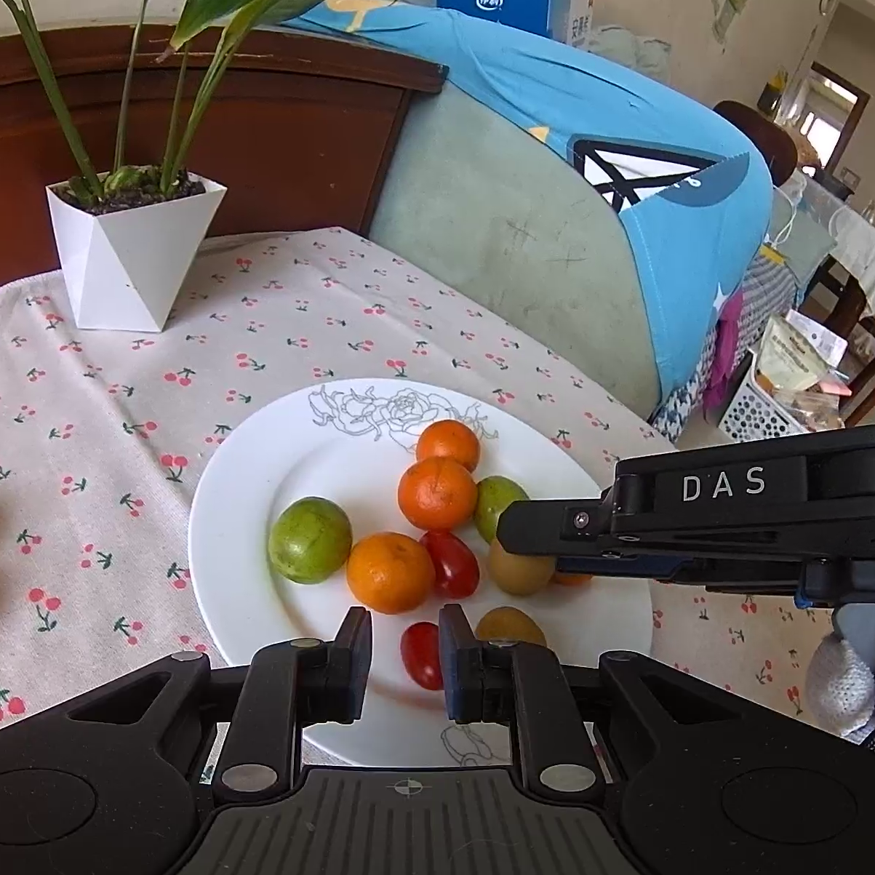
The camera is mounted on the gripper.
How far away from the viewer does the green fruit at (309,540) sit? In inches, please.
7.4 in.
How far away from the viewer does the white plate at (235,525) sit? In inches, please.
7.9 in.
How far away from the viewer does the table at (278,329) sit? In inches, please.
12.7 in.
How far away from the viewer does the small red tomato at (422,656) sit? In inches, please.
7.1 in.
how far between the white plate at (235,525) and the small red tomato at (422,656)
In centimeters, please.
8.6 cm.
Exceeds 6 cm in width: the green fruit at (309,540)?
No.
